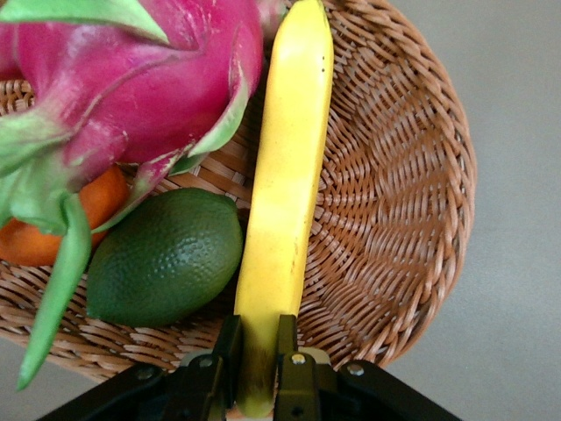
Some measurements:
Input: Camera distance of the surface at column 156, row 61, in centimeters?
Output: about 13.1cm
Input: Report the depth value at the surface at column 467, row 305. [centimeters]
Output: about 23.3cm
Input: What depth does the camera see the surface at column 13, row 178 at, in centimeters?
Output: about 10.9cm
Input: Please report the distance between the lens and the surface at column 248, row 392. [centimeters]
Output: about 13.7cm
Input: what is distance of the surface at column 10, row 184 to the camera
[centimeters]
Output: about 10.9cm
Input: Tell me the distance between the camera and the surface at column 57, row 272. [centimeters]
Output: about 12.0cm
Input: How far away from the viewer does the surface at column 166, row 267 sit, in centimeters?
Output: about 14.9cm
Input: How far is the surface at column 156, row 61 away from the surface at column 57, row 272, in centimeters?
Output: about 8.7cm
